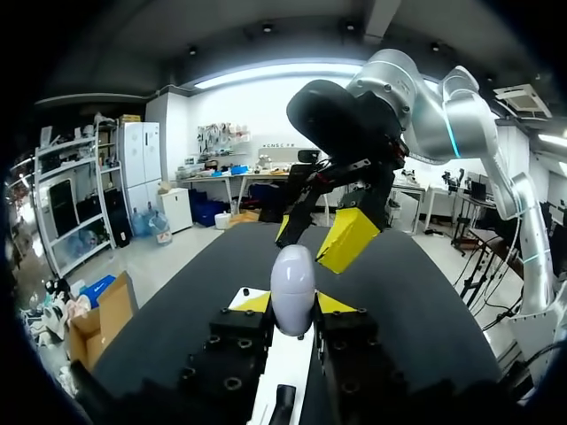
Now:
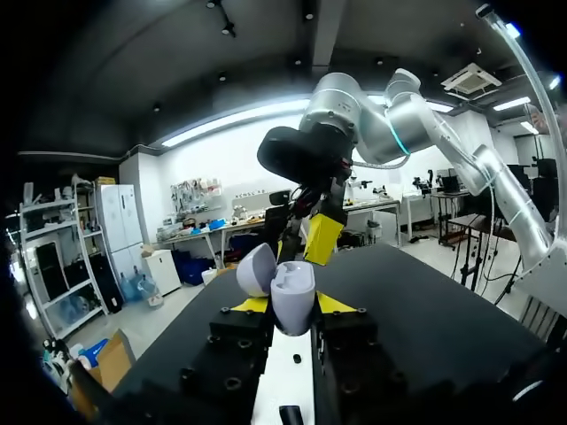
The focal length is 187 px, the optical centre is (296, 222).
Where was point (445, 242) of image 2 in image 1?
[457, 245]
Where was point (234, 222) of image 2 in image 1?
[257, 171]
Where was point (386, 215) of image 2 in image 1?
[409, 199]
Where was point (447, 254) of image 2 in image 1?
[456, 257]
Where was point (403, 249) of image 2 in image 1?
[416, 238]
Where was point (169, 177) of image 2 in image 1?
[198, 118]
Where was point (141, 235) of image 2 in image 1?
[160, 172]
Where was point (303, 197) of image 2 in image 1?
moved
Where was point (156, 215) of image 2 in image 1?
[178, 153]
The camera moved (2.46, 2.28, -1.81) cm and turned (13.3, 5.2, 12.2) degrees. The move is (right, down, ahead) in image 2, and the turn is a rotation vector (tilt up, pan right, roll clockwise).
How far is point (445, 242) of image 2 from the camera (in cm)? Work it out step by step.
Match in image 1: (457, 245)
Lens distortion: too large to triangulate
Depth by eye ~ 209.2 cm
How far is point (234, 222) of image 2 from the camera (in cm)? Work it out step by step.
Match in image 1: (257, 171)
Lens distortion: small
With the camera's turn undone = (257, 171) rotated by (-13.3, -5.2, -12.2) degrees = (235, 226)
Parallax in y = 226 - 222 = 4 px, too small to triangulate
Depth by eye ~ 283.7 cm
